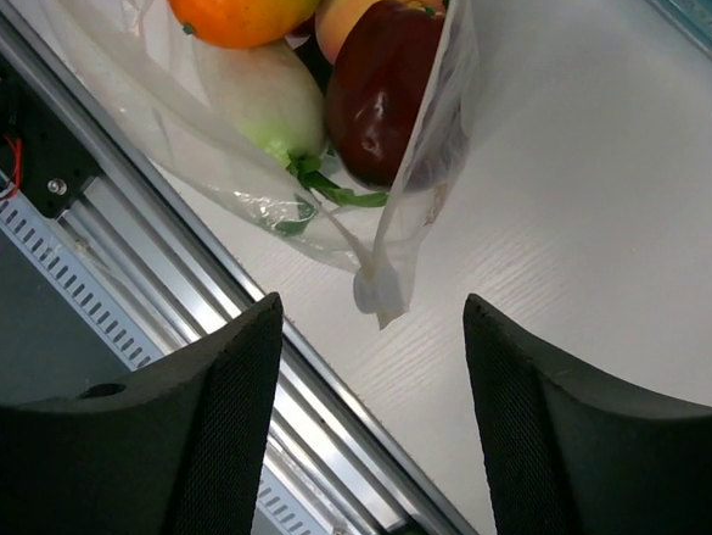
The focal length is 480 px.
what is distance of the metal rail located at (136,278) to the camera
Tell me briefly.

The depth of the metal rail located at (136,278) is 43.0 cm.

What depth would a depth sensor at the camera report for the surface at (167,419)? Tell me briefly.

The camera sees the surface at (167,419) at a depth of 6.5 cm.

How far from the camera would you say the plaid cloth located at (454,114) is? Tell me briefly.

No plaid cloth in view, so I can't say.

